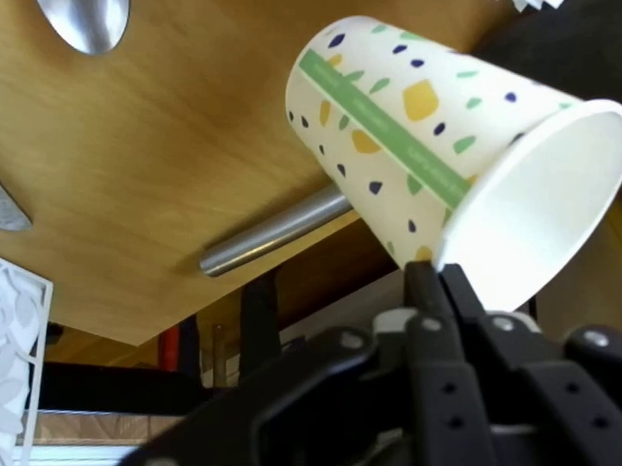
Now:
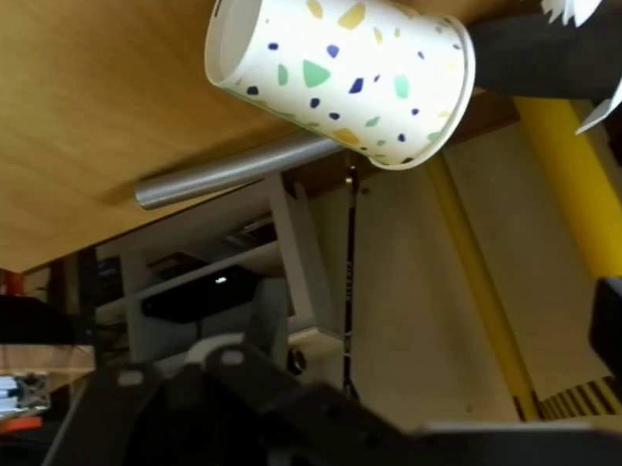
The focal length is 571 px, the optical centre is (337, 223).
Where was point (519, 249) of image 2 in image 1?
out of view
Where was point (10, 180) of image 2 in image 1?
[93, 258]
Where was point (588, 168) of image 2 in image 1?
out of view
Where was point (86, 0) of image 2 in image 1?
[87, 86]
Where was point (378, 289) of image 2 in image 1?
hidden
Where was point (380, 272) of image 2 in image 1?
hidden
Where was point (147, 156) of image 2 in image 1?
[203, 225]
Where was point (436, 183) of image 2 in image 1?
[620, 237]
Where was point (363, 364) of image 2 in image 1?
hidden
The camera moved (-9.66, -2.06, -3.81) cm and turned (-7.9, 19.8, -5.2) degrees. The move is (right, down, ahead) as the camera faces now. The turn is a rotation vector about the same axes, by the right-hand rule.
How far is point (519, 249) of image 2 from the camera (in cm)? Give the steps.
Match in image 1: out of view, so can't triangulate
Estimated depth ≈ 191.4 cm
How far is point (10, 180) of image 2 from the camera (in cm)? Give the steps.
Match in image 1: (93, 258)
Lens distortion: small
Corrected for the turn = (93, 258) rotated by (7.9, -19.8, 5.2) degrees = (-195, 138)
Disparity in x = -195 - 10 = -205 px
Pixels from centre = -195 - 337 = -532 px
Depth = (focal length × move right - pixels from centre × move ahead) / disparity = (571 × (-9.66) - (-532) × (-3.81)) / (-205) = (-5515.86 - 2026.92) / (-205) = -7542.78 / (-205) = 36.8 cm
